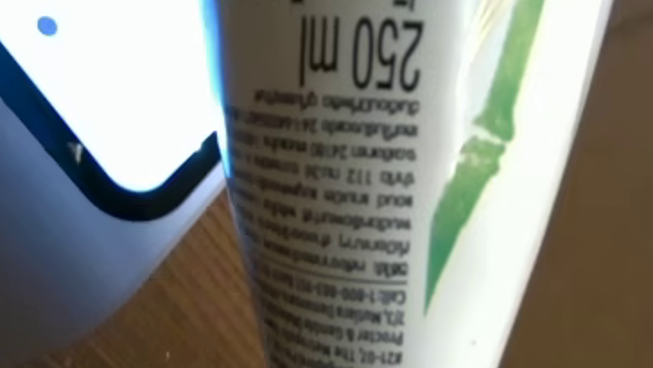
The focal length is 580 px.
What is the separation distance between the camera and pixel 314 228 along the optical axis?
60 mm

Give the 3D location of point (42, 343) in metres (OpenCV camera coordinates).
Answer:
(-0.077, 0.044, 0.162)

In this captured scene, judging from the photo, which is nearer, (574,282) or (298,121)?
(298,121)

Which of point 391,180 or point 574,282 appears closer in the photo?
point 391,180

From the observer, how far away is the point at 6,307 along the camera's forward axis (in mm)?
140

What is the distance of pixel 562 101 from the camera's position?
0.202 ft

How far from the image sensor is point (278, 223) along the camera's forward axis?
2.45 inches

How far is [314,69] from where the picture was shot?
0.057 m

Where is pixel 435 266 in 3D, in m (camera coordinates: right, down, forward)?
(0.011, 0.009, 0.060)

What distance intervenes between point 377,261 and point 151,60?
8.6cm

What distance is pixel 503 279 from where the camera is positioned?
0.063 meters

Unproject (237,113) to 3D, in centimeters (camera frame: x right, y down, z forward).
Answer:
(-0.9, -0.7, 6.3)

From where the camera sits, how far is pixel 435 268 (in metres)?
0.060

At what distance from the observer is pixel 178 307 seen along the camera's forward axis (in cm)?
21.7

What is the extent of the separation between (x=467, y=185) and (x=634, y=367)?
0.319m

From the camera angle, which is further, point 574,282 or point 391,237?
point 574,282

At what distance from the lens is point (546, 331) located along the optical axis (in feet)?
1.026

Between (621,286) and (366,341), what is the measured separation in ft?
0.887
